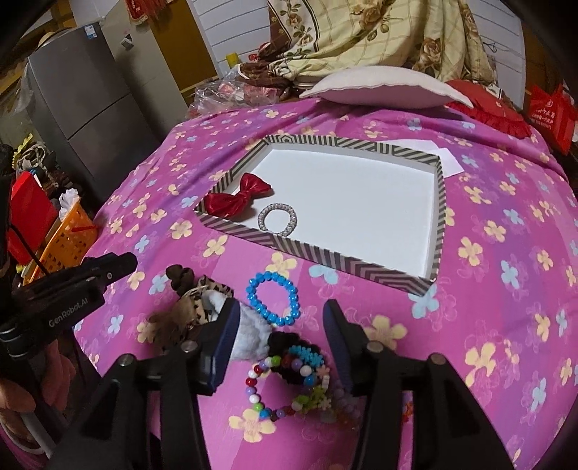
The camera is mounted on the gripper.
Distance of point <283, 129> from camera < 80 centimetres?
yes
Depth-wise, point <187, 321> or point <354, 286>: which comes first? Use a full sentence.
Between point <187, 321> and point <354, 286>, the one that comes first in depth is point <187, 321>.
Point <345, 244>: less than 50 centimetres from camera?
yes
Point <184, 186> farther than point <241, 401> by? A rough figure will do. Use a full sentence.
The depth gap between point <241, 401> and the farther point <184, 186> is 25 centimetres.
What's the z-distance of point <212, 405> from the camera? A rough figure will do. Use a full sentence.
By my estimate, point <212, 405> is 18 centimetres from the camera.
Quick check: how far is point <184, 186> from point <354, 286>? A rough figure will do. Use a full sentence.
The actual distance between point <184, 186> and point <354, 286> is close to 39 centimetres.
